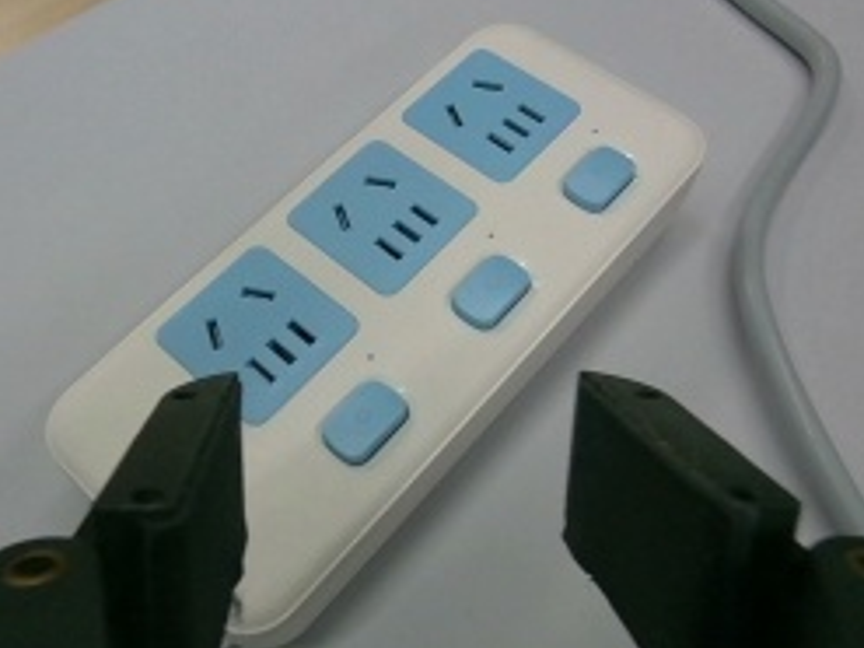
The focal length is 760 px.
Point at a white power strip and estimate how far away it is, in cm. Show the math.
Pixel: (400, 292)
Opposite edges: (285, 201), (493, 414)
Size in pixels = sqrt((493 - 285)^2 + (414 - 201)^2) = 298 px
Physical size ≈ 7.2 cm
Depth = focal length * physical size / size in pixels = 760 * 7.2 / 298 = 18.4 cm
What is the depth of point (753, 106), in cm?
23.4
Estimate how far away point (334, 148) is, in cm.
23.3
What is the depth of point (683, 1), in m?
0.256
